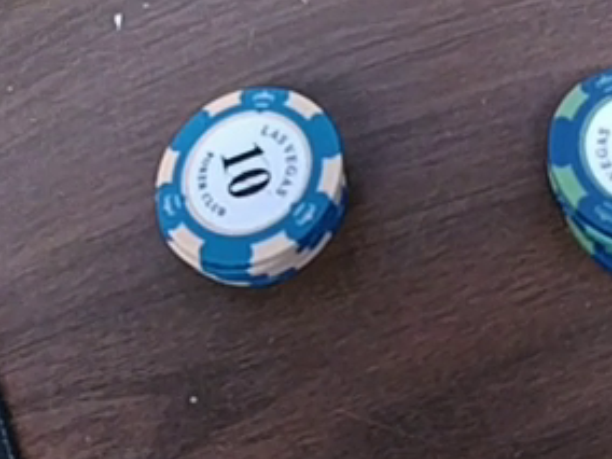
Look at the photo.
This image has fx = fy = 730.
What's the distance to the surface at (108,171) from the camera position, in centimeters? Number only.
17.4

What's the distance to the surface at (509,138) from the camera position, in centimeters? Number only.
15.1

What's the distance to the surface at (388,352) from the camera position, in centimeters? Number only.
14.1

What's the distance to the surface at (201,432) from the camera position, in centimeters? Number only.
14.4

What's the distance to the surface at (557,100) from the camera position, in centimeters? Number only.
15.2

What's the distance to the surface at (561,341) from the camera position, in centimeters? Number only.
13.2

